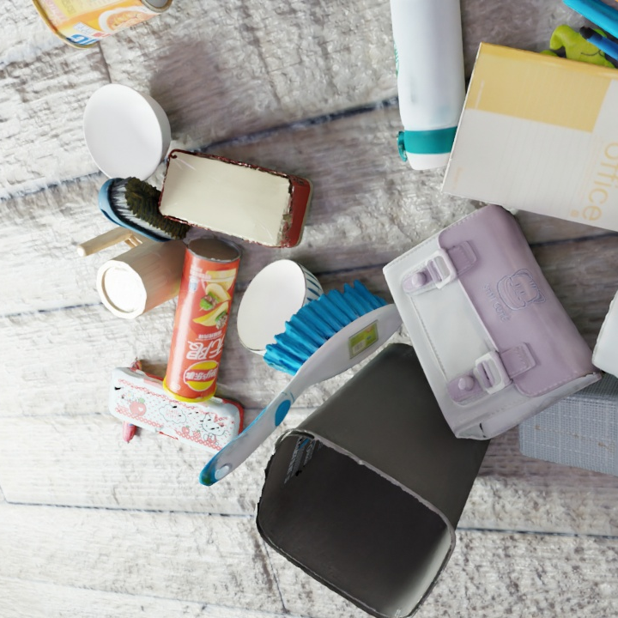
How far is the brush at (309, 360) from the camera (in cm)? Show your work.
Edge pixels: (199, 475), (396, 308)
Physical size across the view ≈ 26.5 cm
Size in pixels = √((396 − 199)² + (475 − 308)²) = 258 px
Focal length ≈ 790 px
Depth = focal length × physical size ÷ size in pixels = 790 × 26.5 ÷ 258 = 81.1 cm
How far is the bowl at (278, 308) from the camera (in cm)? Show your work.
Edge pixels: (307, 269), (239, 339)
Physical size across the view ≈ 11.6 cm
Size in pixels = √((307 − 239)² + (339 − 269)²) = 98 px
Depth = focal length × physical size ÷ size in pixels = 790 × 11.6 ÷ 98 = 93.5 cm
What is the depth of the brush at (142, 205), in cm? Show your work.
Edge pixels: (99, 189), (189, 229)
Physical size across the view ≈ 11.9 cm
Size in pixels = √((189 − 99)² + (229 − 189)²) = 98 px
Depth = focal length × physical size ÷ size in pixels = 790 × 11.9 ÷ 98 = 95.9 cm
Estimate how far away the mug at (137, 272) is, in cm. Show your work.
Edge pixels: (77, 252), (185, 252)
Physical size across the view ≈ 13.8 cm
Size in pixels = 185 − 77 = 108 px
Depth = focal length × physical size ÷ size in pixels = 790 × 13.8 ÷ 108 = 100.9 cm
